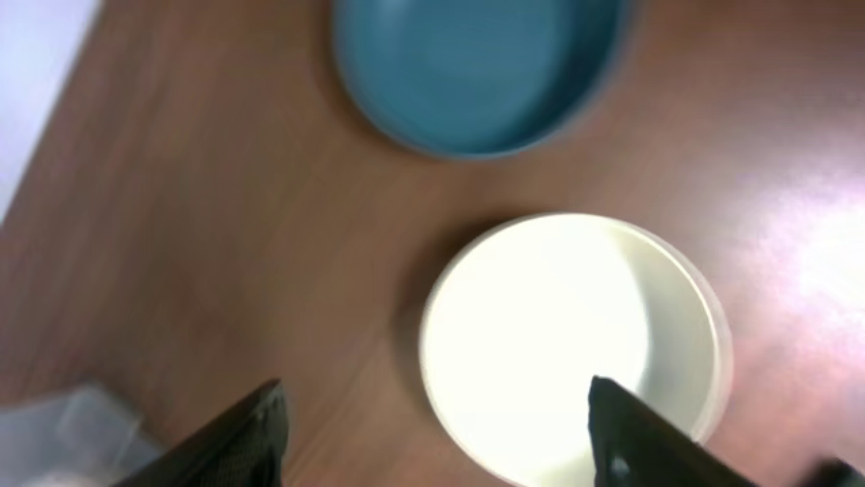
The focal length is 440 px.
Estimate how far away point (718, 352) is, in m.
0.330
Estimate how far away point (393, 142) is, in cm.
37.0
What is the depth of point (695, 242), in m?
0.329
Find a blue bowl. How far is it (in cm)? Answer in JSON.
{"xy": [473, 73], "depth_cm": 35.2}
